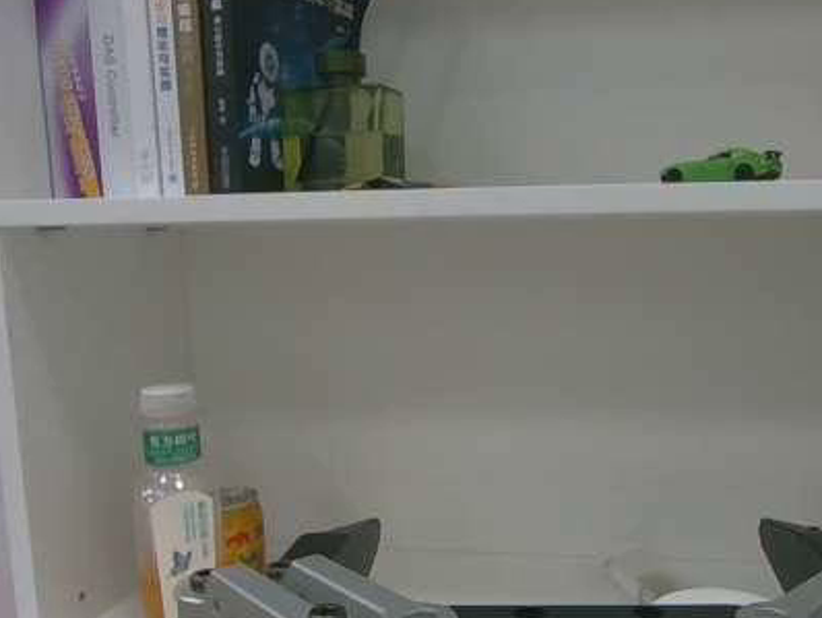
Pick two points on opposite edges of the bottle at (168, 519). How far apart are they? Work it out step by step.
Actual size ≈ 5.8 cm
Opposite edges: (135, 519), (215, 519)
Size in pixels = 215 - 135 = 80 px
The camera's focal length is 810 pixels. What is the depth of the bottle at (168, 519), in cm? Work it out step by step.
Distance from the camera = focal length · actual size / size in pixels = 810 · 5.8 / 80 = 58.7 cm
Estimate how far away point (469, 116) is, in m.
0.76
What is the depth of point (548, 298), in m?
0.77
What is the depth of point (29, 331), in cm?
61.0
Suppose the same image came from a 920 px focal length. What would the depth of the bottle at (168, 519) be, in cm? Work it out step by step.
Distance from the camera = focal length · actual size / size in pixels = 920 · 5.8 / 80 = 66.7 cm
